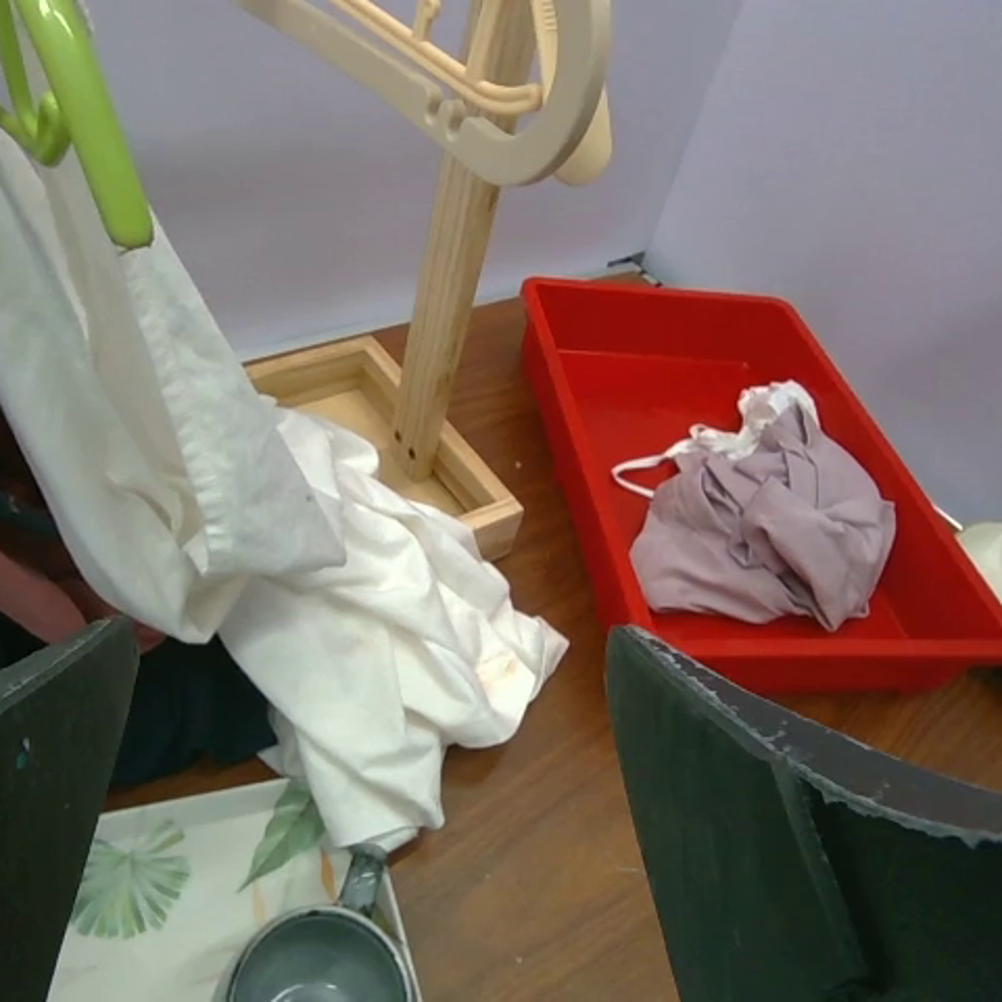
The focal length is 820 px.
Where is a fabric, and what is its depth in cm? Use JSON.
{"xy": [762, 537], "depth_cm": 59.6}
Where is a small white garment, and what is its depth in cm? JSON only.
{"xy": [762, 406], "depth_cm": 75.5}
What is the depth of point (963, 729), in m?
0.595
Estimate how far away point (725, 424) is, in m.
0.798
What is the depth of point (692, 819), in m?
0.105
